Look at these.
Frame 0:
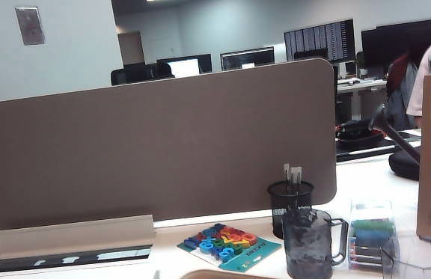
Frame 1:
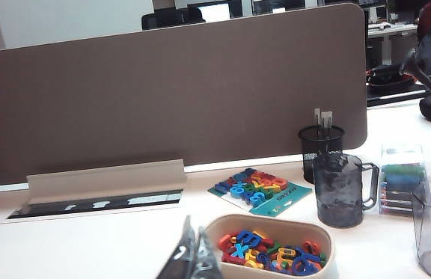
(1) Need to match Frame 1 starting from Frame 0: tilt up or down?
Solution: down
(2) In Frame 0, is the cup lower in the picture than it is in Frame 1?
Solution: yes
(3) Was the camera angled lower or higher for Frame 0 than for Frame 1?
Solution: higher
